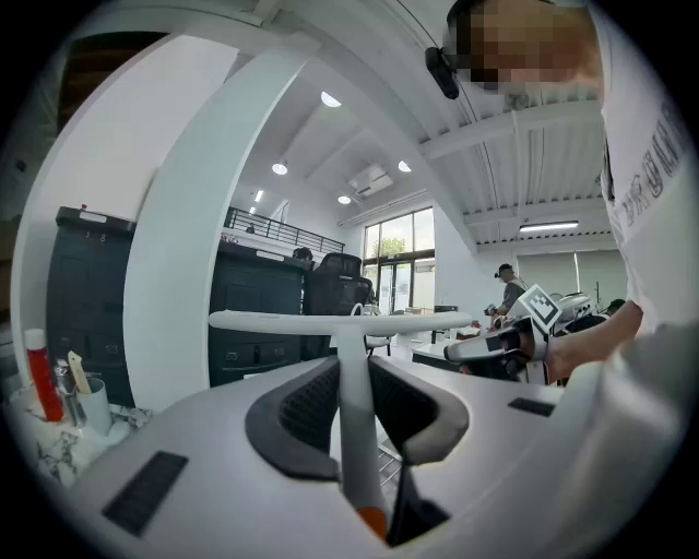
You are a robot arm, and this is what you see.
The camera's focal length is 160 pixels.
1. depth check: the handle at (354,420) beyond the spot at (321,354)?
No
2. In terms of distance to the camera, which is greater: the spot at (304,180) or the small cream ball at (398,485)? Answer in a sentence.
I don't see any small cream ball in this image.
